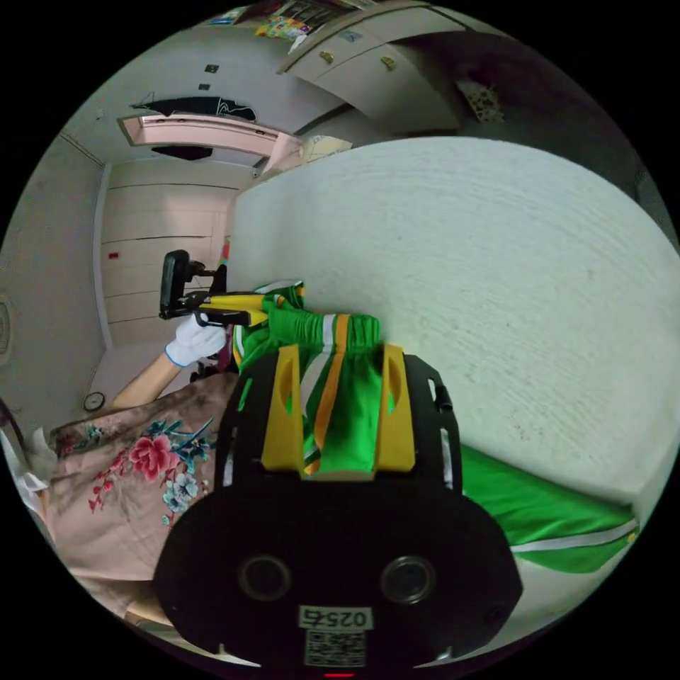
Q1. Work out how far the surface at 244,465 is from the camera's viewpoint.
A. 0.26 m
B. 0.03 m
C. 0.06 m
D. 0.12 m
A1. C. 0.06 m

Q2. The surface at 241,185 or the surface at 278,518, which one's closer?
A. the surface at 278,518
B. the surface at 241,185
A2. A. the surface at 278,518

Q3. What's the distance to the surface at 205,246 from the camera position?
A. 1.63 m
B. 2.53 m
A3. B. 2.53 m

Q4. Depth-wise, which is further back, the surface at 187,218 or the surface at 254,438?
A. the surface at 254,438
B. the surface at 187,218
A4. B. the surface at 187,218

Q5. Work out how far the surface at 212,221 is from the camera's viewpoint.
A. 4.62 m
B. 1.24 m
C. 8.91 m
D. 2.39 m
A5. D. 2.39 m

Q6. Can you estimate how far the surface at 278,518 is from the surface at 205,246?
A. 3.72 m
B. 5.81 m
A6. A. 3.72 m

Q7. Now find how far the surface at 254,438 is from the surface at 244,465.
A7. 0.01 m

